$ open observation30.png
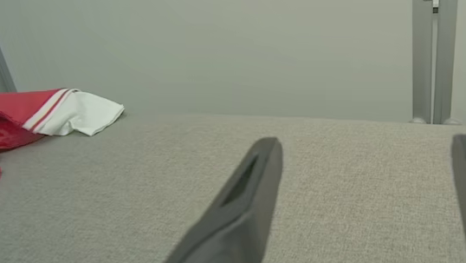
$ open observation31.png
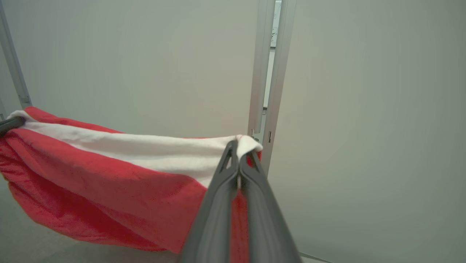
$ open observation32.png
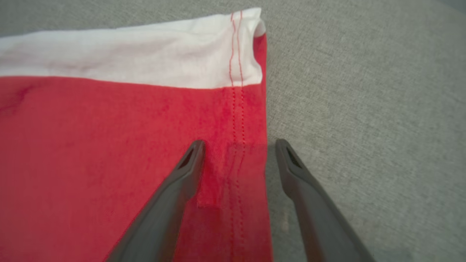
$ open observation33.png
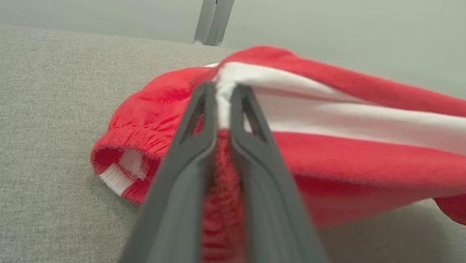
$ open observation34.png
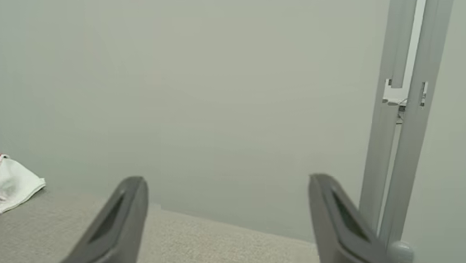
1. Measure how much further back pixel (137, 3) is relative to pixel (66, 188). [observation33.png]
463 millimeters.
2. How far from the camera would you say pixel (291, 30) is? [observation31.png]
420 millimeters.
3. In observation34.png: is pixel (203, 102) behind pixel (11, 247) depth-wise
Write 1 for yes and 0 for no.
1
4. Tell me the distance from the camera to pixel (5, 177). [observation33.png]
223 millimeters.
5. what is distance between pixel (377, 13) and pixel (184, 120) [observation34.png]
366 millimeters.
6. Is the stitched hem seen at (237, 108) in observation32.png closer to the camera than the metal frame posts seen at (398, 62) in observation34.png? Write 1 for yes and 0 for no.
1
